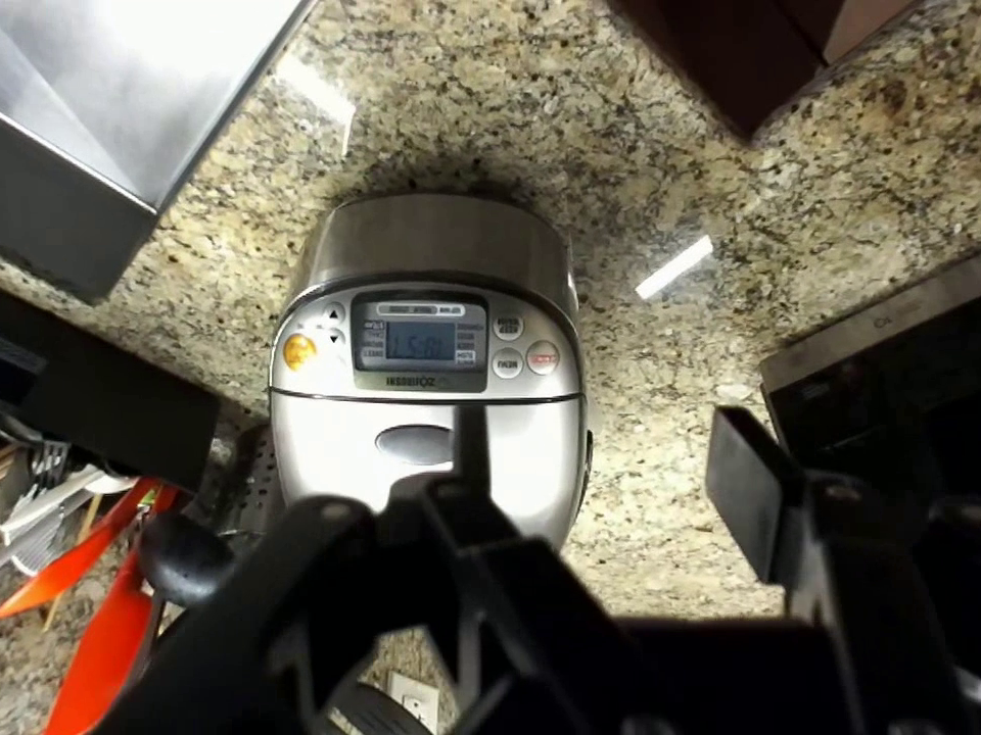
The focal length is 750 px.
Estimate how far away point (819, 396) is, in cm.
64.3
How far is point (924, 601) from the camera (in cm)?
9.1
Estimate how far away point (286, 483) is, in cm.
52.6
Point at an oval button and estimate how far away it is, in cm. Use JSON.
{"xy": [416, 445], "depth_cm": 48.3}
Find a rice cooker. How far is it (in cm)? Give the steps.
Location: (429, 317)
Opposite edges: (277, 332), (584, 383)
Span in pixels = sqrt((584 - 277)^2 + (383 - 332)^2) = 311 px
Physical span: about 20.2 cm
Depth = focal length * physical span / span in pixels = 750 * 20.2 / 311 = 48.7 cm
